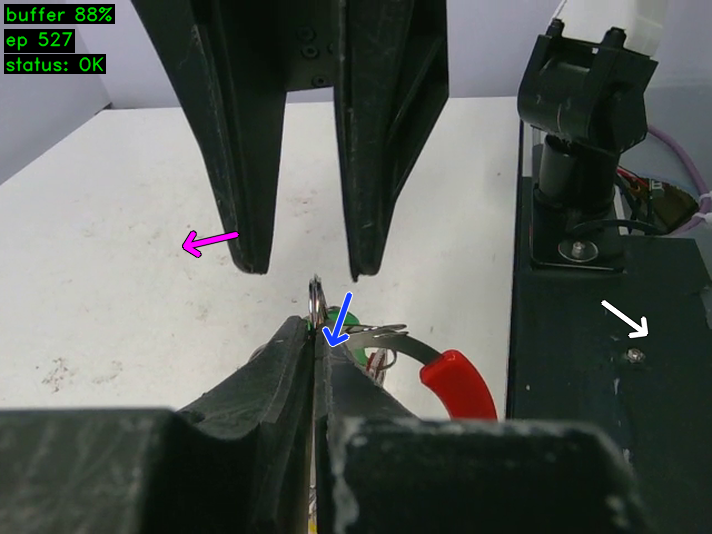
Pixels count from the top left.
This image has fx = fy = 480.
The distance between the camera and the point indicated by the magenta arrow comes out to 0.494 metres.
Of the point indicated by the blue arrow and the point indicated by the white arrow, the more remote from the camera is the point indicated by the white arrow.
